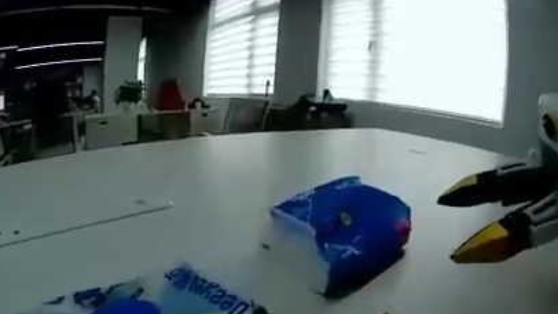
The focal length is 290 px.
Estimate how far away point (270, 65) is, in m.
3.324
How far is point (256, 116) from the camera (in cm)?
261.0
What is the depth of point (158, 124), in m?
3.193
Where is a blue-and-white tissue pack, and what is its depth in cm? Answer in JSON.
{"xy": [342, 230], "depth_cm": 25.4}
